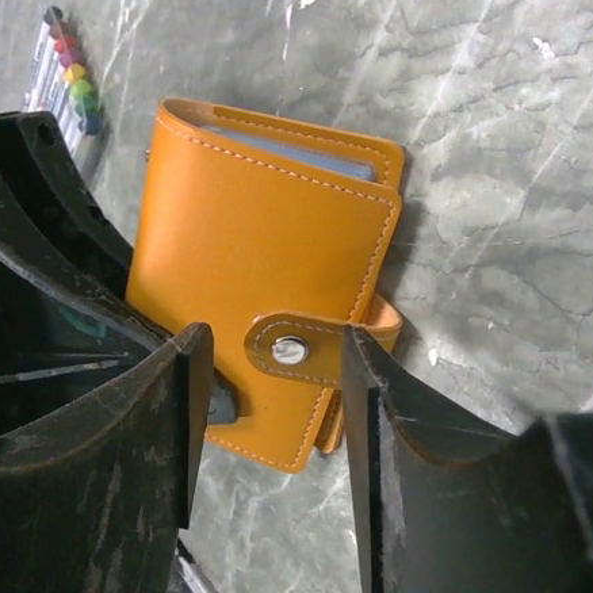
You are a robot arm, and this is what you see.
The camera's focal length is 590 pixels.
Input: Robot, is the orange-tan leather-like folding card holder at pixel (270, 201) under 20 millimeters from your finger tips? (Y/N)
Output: N
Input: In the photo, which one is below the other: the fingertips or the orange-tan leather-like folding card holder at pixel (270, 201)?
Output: the fingertips
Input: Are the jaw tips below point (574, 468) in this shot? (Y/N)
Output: N
